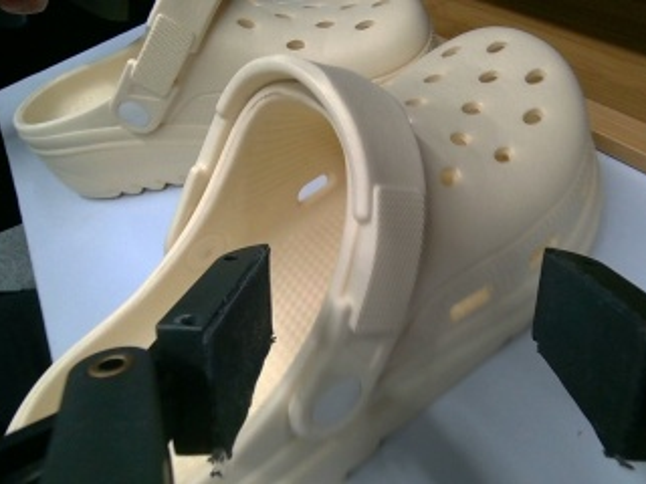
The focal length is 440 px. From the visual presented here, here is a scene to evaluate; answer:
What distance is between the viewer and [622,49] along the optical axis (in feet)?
0.792

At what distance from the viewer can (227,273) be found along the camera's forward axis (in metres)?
0.088

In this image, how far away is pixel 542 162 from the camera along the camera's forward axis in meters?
0.143

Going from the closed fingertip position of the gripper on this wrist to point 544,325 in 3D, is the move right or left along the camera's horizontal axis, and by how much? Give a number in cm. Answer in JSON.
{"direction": "right", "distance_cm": 3.2}

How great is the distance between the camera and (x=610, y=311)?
7.2cm

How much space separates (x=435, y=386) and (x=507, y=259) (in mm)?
52

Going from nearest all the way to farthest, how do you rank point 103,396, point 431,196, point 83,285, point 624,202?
point 103,396 → point 431,196 → point 624,202 → point 83,285

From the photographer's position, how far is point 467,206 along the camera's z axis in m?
0.129

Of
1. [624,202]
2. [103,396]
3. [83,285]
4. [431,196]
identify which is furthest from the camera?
[83,285]

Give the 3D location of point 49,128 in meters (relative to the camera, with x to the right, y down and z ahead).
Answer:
(-0.159, -0.067, 0.270)

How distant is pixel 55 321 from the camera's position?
0.805ft

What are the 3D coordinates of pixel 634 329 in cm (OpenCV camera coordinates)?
(5.0, 1.4, 6.6)

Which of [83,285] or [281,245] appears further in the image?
[83,285]

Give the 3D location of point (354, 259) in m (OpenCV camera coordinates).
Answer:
(0.008, 0.004, 0.105)

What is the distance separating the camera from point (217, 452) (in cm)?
7.5

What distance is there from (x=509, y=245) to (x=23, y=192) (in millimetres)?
348

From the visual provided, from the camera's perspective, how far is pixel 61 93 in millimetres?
300

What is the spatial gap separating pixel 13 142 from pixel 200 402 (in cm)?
42.2

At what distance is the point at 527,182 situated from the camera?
0.458 ft

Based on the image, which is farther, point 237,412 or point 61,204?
point 61,204

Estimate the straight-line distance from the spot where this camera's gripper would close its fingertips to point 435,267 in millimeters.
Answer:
19

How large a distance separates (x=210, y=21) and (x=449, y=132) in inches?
5.74

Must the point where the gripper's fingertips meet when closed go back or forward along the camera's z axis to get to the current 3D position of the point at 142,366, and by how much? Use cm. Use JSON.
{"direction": "back", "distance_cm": 4.5}

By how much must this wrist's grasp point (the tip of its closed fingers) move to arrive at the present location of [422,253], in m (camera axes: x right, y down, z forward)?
(0.010, -0.003, 0.011)

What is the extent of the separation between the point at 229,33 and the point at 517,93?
5.73 inches

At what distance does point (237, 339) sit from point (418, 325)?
0.065m

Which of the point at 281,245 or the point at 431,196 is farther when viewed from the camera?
the point at 281,245
